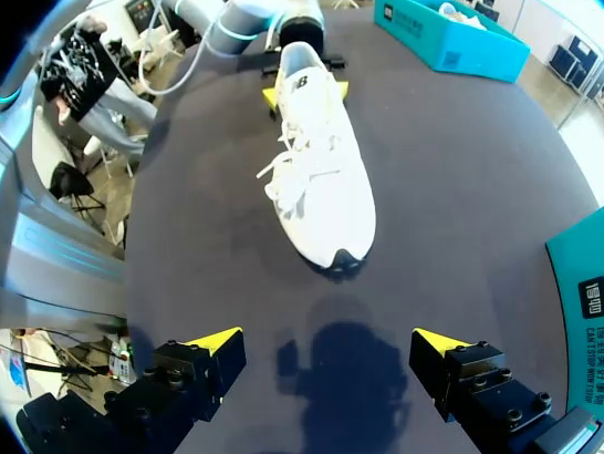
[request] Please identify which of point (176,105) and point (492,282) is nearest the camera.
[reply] Going with point (492,282).
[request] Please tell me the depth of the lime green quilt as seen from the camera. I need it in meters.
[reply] I can't find the lime green quilt in this picture.
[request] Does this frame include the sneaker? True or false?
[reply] true
